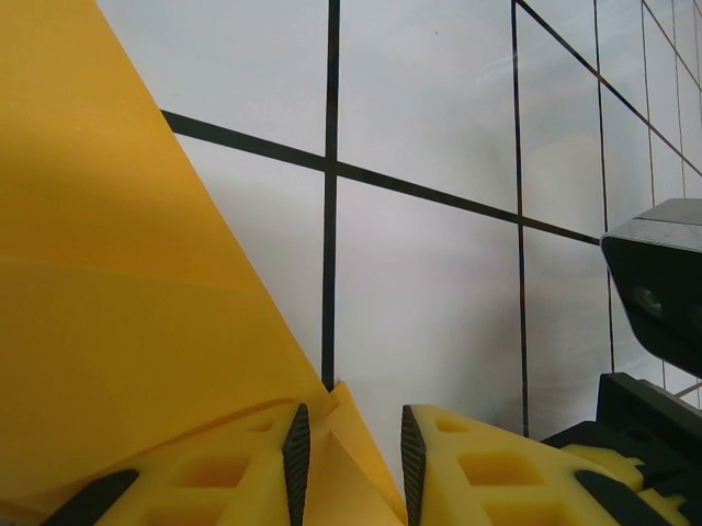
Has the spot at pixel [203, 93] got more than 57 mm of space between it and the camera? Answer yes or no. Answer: Yes.
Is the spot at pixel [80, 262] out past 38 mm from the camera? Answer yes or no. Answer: Yes.
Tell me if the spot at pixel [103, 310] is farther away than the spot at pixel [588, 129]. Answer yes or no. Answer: No.
